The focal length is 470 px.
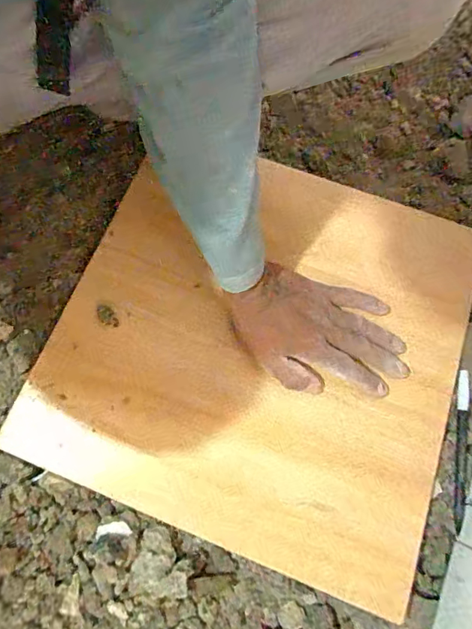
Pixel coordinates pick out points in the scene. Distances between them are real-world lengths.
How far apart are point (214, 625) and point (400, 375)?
295 millimetres

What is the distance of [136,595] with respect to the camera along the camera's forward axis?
1.435 feet

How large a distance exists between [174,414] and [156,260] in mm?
164

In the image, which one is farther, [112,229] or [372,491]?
[112,229]

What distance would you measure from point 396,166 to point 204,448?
408mm

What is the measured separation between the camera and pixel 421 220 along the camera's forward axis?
1.796 ft

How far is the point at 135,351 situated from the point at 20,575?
21.6 centimetres

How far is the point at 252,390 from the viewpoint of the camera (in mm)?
470

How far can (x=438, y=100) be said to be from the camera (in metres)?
0.585

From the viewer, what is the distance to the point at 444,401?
1.579 ft

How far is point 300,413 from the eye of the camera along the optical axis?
46.4 cm

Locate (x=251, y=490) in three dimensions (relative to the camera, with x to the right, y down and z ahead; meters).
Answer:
(0.013, 0.162, 0.445)

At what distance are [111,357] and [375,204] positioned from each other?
34.7cm

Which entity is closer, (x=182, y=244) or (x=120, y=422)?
(x=120, y=422)

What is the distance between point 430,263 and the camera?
52.8 centimetres

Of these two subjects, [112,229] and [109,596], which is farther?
[112,229]

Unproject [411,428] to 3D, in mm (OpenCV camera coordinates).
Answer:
(170, 110, 471)

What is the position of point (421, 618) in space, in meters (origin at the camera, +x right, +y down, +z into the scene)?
(0.168, 0.276, 0.454)

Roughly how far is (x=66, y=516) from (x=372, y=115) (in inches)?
22.29

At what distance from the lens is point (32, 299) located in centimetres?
49.9

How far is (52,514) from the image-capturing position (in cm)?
44.2
